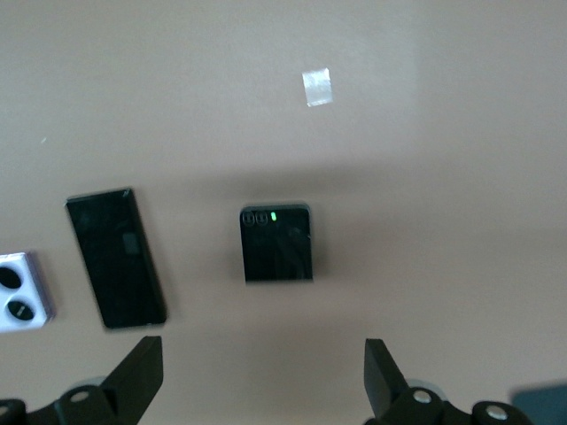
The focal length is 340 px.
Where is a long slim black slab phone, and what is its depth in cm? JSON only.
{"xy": [116, 258], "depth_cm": 36.8}
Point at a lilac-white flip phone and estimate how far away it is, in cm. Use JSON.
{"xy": [22, 293], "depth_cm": 37.4}
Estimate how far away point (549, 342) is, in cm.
38.1
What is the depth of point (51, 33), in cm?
31.9
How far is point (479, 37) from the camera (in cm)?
30.5
